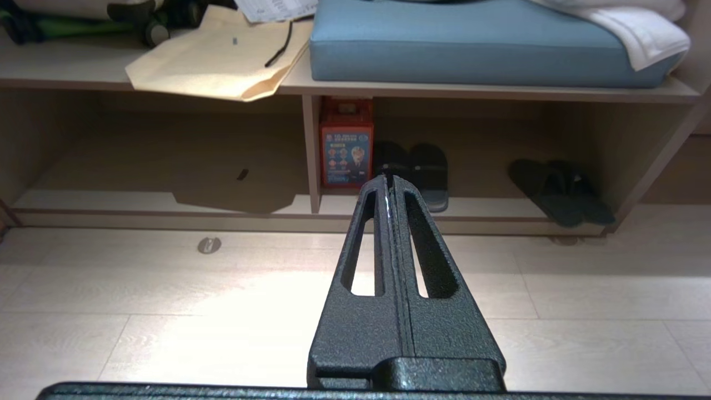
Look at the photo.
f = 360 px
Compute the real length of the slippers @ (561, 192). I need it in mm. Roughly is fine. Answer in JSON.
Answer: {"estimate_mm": 265}
